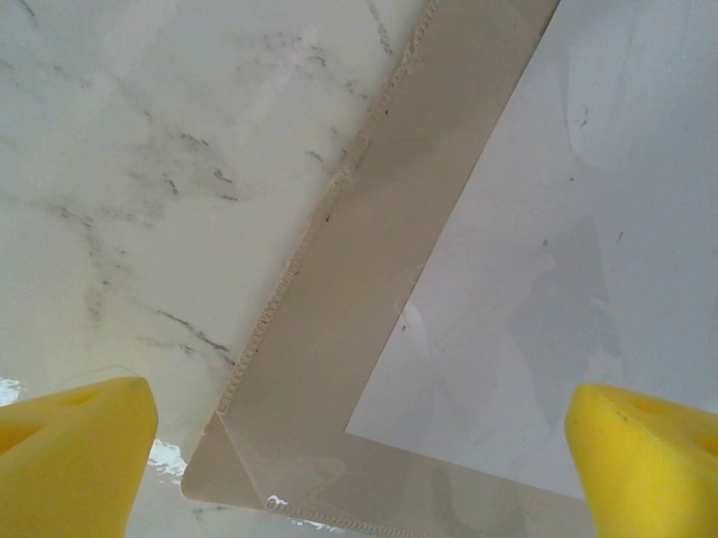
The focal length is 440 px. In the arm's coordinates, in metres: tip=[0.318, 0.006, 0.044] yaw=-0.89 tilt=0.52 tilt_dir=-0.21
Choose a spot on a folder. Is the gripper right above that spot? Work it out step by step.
Folder: pixel (337, 314)
Spot straight below the gripper: (314, 348)
Error right in the picture: about 0.007 m
Error up in the picture: about 0.010 m
Picture right, in the arm's axes = (cos(yaw), sin(yaw)) = (cos(-0.89), sin(-0.89)) = (0.629, -0.777)
Picture up, in the arm's axes = (-sin(yaw), cos(yaw)) = (0.777, 0.629)
Move = error right * picture right + error up * picture up = 0.007 * (0.629, -0.777) + 0.010 * (0.777, 0.629) = (0.012, 0.001) m
Goal = tip + move = (0.318, 0.006) + (0.012, 0.001) = (0.330, 0.007) m
Length of the move = sqrt(0.012^2 + 0.001^2) = 0.012 m
Lined up (within 0.02 m)? 0.012 < 0.02, so yes
